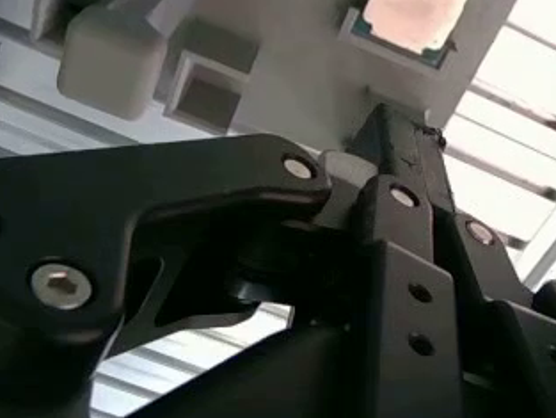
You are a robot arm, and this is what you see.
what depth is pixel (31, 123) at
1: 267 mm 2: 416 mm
2: 416 mm
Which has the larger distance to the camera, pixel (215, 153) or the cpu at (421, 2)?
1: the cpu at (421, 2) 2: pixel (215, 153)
1: the cpu at (421, 2)
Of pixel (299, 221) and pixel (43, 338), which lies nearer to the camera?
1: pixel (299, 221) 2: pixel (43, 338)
2: pixel (43, 338)
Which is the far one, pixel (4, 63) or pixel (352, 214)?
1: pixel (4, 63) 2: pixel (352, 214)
1: pixel (4, 63)
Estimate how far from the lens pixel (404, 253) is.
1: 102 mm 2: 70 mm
1: 102 mm
